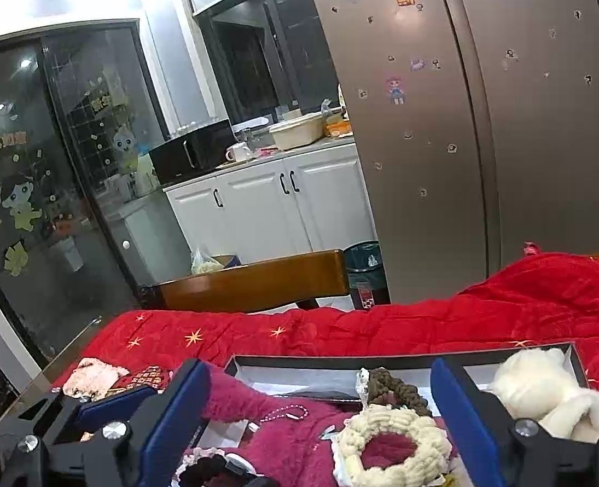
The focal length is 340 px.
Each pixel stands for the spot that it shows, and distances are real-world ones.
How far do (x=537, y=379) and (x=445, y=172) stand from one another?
36.65 inches

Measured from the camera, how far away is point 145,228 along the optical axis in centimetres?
204.7

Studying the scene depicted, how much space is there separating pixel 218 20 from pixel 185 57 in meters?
0.332

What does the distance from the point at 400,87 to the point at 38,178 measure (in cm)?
173.4

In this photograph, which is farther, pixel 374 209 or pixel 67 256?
pixel 67 256

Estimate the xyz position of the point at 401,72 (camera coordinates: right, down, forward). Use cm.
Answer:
(29.3, -51.3, 87.4)

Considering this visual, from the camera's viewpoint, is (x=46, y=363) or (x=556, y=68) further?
(x=46, y=363)

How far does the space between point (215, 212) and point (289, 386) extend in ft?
5.727

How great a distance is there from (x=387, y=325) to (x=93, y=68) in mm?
2267

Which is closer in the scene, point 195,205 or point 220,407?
point 220,407

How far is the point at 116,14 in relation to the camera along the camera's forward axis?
5.353ft

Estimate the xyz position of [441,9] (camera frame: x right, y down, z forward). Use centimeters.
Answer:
(38.8, -68.4, 72.8)

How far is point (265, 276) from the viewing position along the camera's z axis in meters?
0.583

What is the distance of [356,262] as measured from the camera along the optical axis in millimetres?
1559

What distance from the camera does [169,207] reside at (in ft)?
7.319

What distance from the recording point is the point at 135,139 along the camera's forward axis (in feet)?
6.438

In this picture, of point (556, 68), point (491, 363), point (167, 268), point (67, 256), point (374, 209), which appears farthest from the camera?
point (167, 268)

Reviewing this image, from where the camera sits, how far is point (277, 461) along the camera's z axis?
0.563 ft

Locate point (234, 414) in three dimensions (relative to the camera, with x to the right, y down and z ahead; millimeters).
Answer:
(-49, 124, 221)

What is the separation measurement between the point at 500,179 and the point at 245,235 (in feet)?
4.603

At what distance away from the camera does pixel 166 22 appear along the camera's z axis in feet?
6.028

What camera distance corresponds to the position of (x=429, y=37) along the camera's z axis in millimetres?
788

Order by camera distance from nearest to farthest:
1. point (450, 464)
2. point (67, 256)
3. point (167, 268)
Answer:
point (450, 464)
point (67, 256)
point (167, 268)
